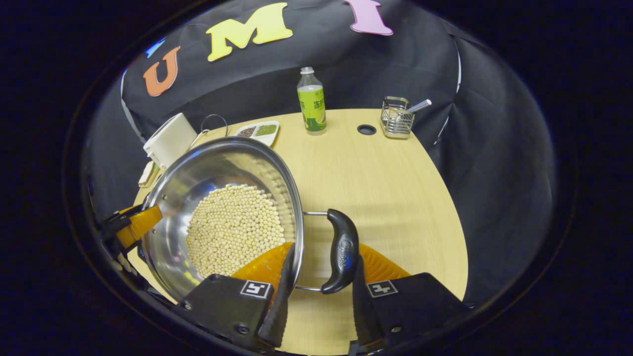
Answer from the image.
Which is more close to camera, the surface at (424,202) or the pot near (198,188)? -> pot near (198,188)
Say the depth of the surface at (277,289). Report lengths in cm. Leave out the unit. -> 6.5
Checking: how far is the pot near (198,188) from the surface at (424,202), in cm? Leave out the unit. -> 42.1
Who is nearer to the camera, the surface at (429,251) or the surface at (249,238)? -> surface at (249,238)
I want to know how far the surface at (274,200) is from the camera. Report lengths in cm. Leave out the unit. -> 19.4
Depth ordering question: the surface at (386,113) in front of the surface at (251,165) relative to the camera? -> No
Please compute the straight-line distance between the surface at (429,251) and the surface at (249,238). Report lengths in cm. Leave out the unit. -> 29.4
Tell me the distance between the surface at (251,165) and the surface at (277,289). Report lengths in cm. Leave out the unit. -> 16.7
